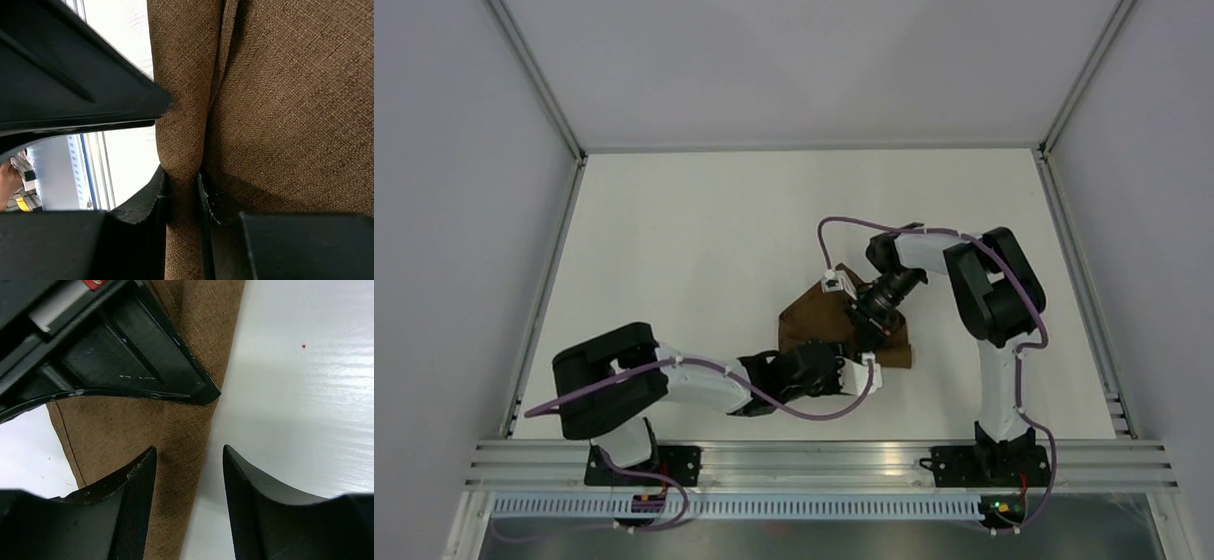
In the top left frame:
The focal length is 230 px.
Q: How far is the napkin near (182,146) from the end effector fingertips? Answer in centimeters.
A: 3.2 cm.
